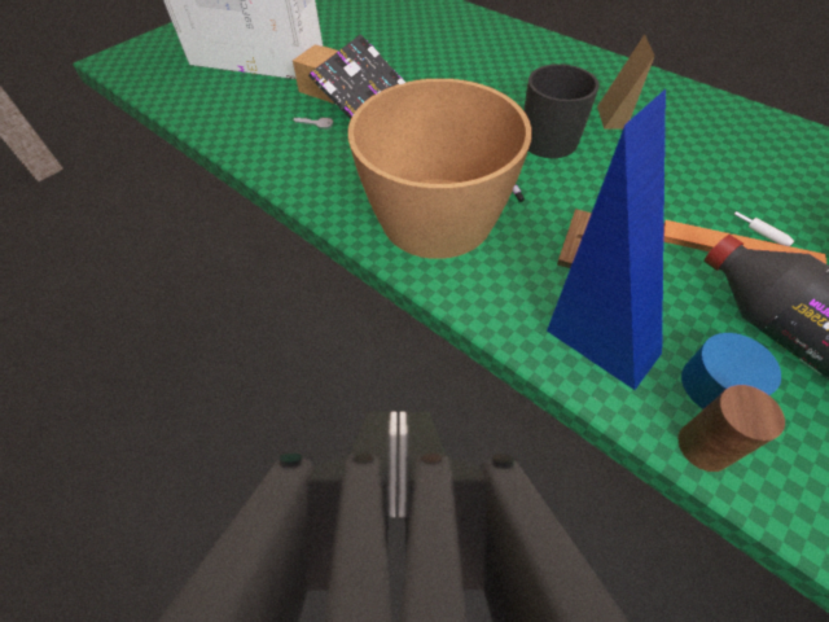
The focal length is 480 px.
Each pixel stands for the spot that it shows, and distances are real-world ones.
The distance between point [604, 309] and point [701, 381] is 0.095 m.
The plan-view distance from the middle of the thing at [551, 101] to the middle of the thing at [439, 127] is 0.186 m.
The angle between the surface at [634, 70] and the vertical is 17°.
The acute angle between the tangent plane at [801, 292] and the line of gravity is 52°.
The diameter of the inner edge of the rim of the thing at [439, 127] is 0.147 m.
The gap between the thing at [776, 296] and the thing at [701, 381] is 0.028 m.
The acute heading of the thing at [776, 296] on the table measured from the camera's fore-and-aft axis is 34°.
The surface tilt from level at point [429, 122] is 80°.
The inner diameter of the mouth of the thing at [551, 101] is 0.067 m.
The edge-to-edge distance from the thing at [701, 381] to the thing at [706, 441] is 0.011 m.
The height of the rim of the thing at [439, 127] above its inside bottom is 0.100 m.
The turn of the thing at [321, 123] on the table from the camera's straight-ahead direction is 74°.
